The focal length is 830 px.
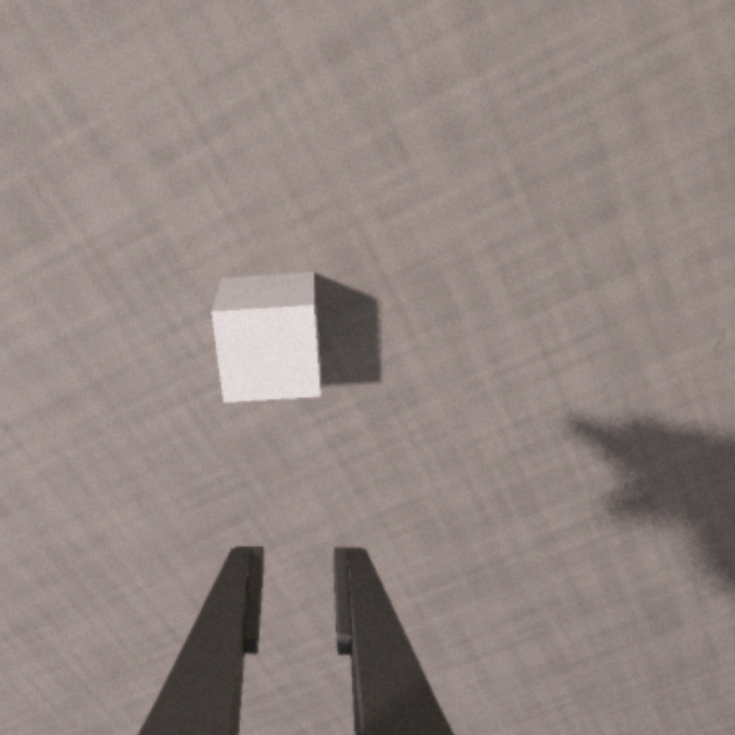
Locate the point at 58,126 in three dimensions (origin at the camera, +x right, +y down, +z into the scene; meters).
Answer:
(-0.091, -0.072, 0.245)

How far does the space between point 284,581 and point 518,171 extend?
0.174 meters

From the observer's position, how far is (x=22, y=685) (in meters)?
0.338

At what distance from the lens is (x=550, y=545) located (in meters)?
0.321

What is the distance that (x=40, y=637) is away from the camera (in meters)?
0.327

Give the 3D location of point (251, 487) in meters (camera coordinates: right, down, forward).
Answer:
(-0.043, 0.044, 0.302)

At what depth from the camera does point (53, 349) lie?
0.901 ft

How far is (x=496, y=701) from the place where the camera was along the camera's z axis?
355mm

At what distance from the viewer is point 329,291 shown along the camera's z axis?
0.272 metres

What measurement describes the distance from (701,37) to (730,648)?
0.239 meters

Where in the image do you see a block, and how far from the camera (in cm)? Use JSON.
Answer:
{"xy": [267, 336], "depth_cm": 24.5}

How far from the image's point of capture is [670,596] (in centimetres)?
33.4

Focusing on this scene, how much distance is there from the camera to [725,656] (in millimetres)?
350
